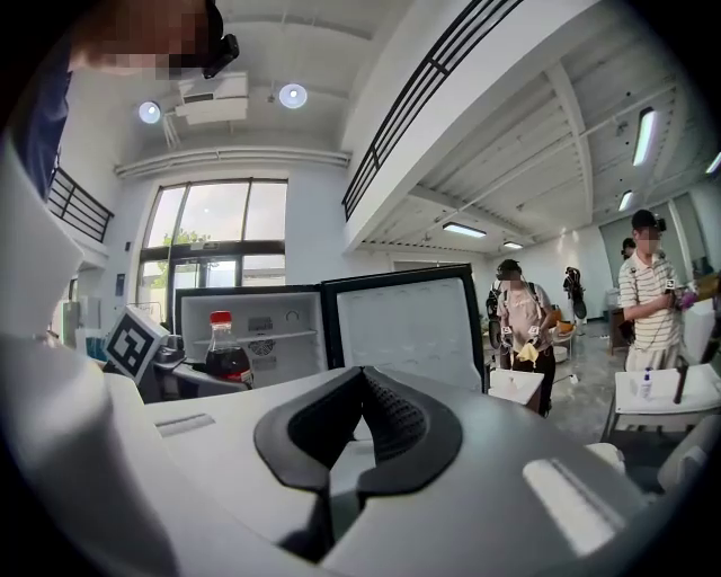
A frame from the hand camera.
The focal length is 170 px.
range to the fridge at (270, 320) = 23.2 in
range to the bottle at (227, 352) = 7.0 in
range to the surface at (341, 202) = 144.4 in
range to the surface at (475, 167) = 61.8 in
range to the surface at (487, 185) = 73.2 in
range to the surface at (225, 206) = 119.0 in
